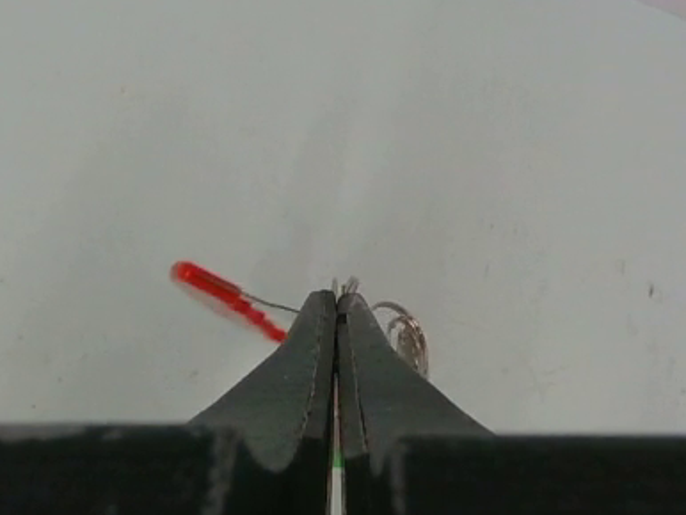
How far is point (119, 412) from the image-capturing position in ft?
1.115

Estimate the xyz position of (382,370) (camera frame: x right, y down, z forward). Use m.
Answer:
(0.006, 0.016, 0.100)

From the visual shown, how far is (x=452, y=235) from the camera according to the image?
0.410m

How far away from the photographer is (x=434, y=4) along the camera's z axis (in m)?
0.475

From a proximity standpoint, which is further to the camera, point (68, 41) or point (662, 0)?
point (662, 0)

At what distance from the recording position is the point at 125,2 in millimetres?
431

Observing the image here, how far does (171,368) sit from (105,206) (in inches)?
3.85

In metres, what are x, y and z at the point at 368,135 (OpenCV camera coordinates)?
(0.016, -0.075, 0.426)

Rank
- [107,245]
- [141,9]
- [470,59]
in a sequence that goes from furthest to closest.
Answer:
[470,59] > [141,9] > [107,245]

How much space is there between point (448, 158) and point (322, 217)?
91 mm

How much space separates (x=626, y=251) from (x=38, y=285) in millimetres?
339

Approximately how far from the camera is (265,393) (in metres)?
0.092

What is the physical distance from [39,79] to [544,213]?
1.025 feet

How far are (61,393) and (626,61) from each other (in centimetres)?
42.3

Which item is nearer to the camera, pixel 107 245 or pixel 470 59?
pixel 107 245

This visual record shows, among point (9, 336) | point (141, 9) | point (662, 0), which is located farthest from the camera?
point (662, 0)

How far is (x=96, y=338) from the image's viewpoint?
0.351 metres

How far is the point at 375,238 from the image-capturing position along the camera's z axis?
40.0 cm

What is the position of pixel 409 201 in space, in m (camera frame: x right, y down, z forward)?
(0.040, -0.033, 0.413)

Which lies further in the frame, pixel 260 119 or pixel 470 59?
pixel 470 59

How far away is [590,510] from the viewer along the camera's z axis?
33 mm

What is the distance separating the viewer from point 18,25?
0.412 meters

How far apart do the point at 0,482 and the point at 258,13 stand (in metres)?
0.448
